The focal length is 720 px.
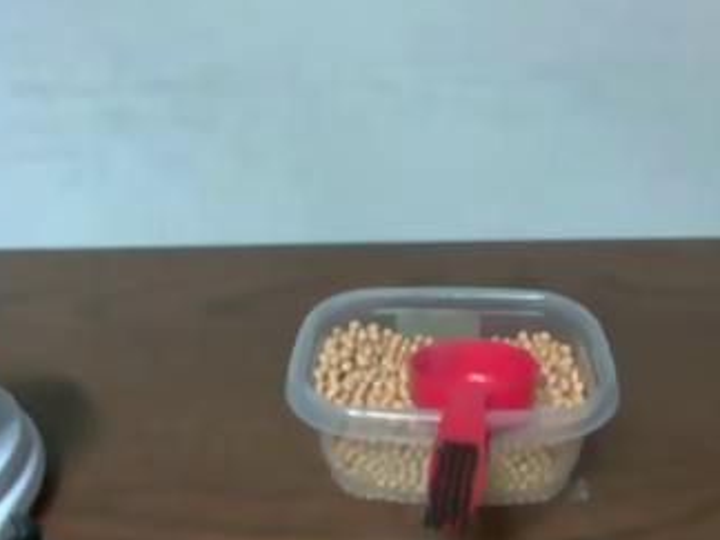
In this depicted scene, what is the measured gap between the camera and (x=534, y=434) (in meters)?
0.308

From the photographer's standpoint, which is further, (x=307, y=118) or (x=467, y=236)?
(x=467, y=236)

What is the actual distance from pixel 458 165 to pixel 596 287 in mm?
150

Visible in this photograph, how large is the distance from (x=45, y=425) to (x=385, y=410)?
23.6cm

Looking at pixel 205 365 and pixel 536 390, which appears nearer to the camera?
pixel 536 390

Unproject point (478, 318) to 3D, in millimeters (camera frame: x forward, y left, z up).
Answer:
(405, -68, -28)

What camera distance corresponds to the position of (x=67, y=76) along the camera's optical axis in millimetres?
586

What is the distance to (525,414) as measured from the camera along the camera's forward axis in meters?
0.310

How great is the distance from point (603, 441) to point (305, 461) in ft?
0.553

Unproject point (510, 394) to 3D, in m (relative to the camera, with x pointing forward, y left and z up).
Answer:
(0.339, -0.072, -0.059)

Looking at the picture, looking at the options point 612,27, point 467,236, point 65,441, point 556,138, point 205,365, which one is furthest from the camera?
point 467,236

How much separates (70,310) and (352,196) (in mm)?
241

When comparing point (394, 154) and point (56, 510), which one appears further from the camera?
point (394, 154)

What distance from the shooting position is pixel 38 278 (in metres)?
0.608

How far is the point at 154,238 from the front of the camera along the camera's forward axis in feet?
2.125

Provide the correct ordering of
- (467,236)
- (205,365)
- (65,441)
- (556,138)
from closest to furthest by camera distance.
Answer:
1. (65,441)
2. (205,365)
3. (556,138)
4. (467,236)

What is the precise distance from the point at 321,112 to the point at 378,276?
0.455 ft

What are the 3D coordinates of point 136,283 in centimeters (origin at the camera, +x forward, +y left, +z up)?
(59.2, 17.9, -1.1)

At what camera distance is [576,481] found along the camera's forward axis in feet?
1.220

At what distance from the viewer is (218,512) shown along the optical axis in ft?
1.206

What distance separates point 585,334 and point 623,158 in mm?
268

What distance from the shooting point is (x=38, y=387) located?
47.3 centimetres

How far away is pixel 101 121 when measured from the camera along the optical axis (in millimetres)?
601
